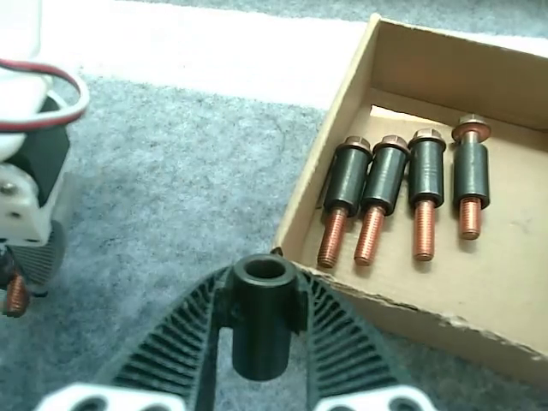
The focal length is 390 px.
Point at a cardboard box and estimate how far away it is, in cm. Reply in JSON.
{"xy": [505, 95], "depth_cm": 22.5}
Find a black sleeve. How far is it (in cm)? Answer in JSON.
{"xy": [261, 321], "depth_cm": 11.5}
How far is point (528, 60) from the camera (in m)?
0.20
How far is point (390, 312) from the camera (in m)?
0.15
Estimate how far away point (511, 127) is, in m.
0.24
